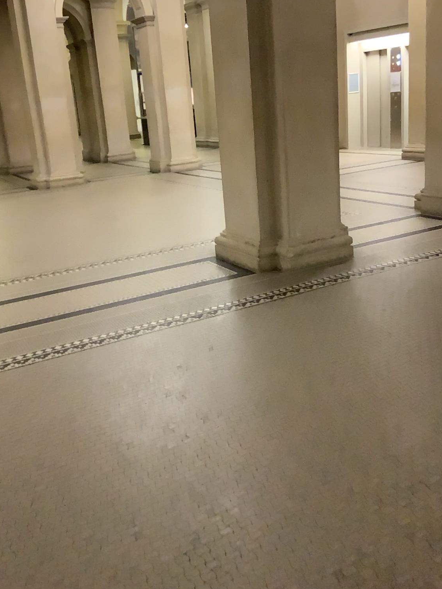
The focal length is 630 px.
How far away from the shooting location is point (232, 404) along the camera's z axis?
3.17 m

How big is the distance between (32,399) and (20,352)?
0.73m

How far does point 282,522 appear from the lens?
90.7 inches

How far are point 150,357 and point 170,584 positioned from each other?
1.85 metres

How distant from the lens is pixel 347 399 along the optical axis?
3.13 metres

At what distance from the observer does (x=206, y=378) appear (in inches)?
137

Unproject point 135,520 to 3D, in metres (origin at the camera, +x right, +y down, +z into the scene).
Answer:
(-0.32, 0.84, 2.38)

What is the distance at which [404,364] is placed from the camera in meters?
3.46

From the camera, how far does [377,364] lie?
3487 mm

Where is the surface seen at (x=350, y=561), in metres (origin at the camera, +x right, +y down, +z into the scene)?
(0.42, 0.87, 2.10)

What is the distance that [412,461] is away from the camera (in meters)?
2.61

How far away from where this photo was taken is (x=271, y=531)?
2264 mm

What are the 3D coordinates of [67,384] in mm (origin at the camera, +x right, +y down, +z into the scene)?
(-860, 505, 3537)

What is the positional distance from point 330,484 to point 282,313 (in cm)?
198

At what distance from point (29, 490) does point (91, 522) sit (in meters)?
0.38

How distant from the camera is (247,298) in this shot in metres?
4.75

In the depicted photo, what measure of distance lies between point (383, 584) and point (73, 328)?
2929 mm
